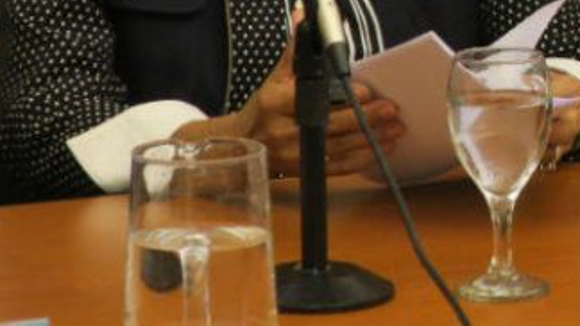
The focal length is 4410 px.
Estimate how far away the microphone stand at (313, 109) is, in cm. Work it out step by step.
Edges: (300, 25), (380, 305)
Physical size ≈ 18.8 cm
Apparent size = √((380 - 300)² + (305 - 25)²) = 291 px
Depth = focal length · physical size / apparent size = 4410 · 18.8 / 291 = 284.9 cm
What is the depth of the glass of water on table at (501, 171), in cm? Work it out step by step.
Edges: (500, 47), (500, 302)
Physical size ≈ 16.6 cm
Apparent size = 302 - 47 = 255 px
Depth = focal length · physical size / apparent size = 4410 · 16.6 / 255 = 287.1 cm
